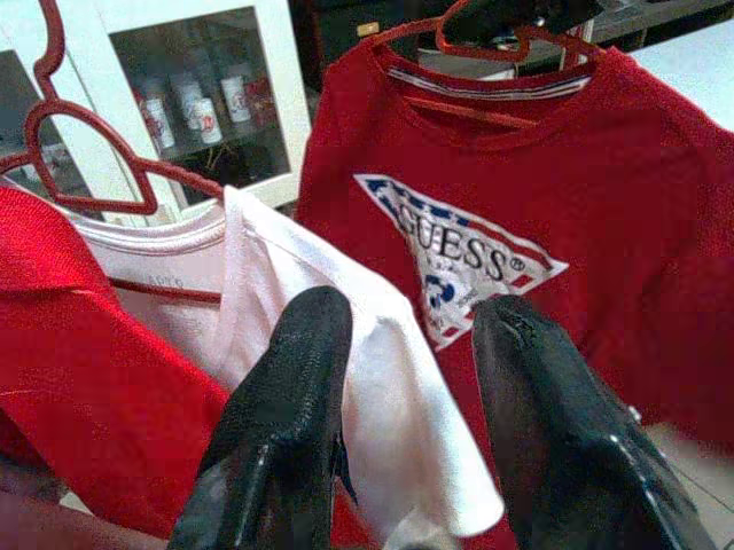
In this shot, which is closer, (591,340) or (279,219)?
(279,219)

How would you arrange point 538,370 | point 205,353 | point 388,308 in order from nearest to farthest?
point 538,370 → point 388,308 → point 205,353

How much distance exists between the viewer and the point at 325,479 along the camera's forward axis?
7.0cm

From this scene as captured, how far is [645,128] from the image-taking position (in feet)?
0.911

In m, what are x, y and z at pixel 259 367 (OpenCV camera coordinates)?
(-0.017, 0.013, 0.073)

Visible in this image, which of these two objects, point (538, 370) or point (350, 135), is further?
point (350, 135)

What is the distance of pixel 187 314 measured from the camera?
0.328m

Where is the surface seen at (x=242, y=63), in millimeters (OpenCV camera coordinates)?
(-246, -422, 896)

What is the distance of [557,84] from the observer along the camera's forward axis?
0.991ft

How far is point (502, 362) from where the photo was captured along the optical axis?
0.263ft

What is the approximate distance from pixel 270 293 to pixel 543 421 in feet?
0.760

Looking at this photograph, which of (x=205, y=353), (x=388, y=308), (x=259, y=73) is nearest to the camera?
(x=388, y=308)

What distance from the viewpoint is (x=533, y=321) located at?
8.1 centimetres

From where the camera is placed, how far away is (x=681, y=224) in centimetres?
27.6

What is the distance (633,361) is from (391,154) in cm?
24.9

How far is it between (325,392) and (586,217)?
0.299 m

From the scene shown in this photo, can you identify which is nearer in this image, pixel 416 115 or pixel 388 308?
pixel 388 308

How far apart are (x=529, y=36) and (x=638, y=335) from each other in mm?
209

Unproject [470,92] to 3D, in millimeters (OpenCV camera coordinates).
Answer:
(75, -141, 346)

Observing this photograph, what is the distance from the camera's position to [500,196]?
358mm

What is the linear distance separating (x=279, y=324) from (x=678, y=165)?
282 millimetres

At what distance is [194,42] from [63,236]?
761mm

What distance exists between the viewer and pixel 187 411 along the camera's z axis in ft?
0.808
